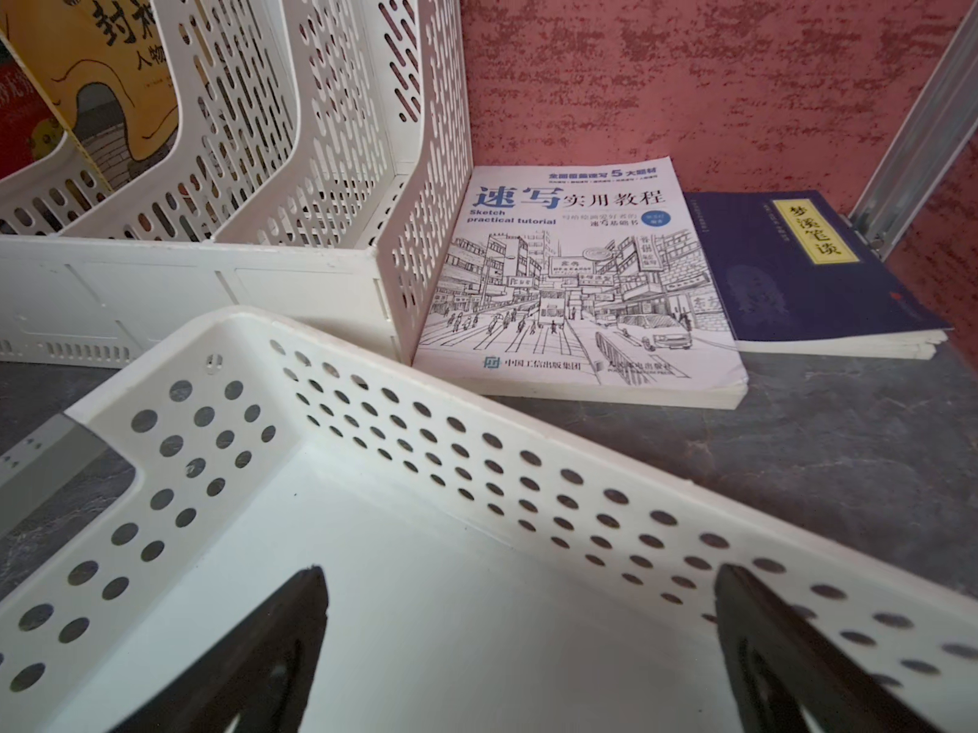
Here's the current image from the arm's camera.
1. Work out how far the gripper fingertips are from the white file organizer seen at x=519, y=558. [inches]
3.7in.
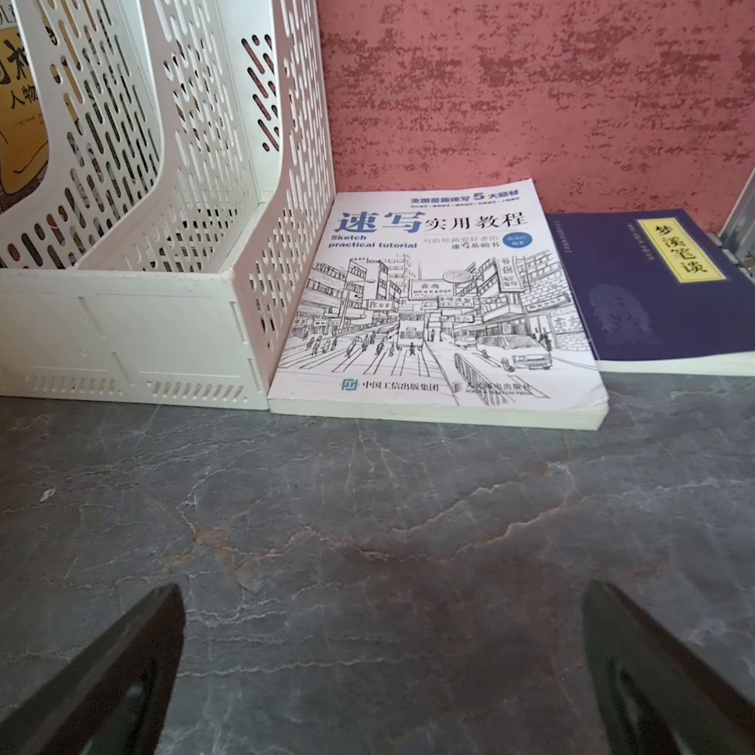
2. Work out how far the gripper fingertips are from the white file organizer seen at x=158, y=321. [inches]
7.1in.
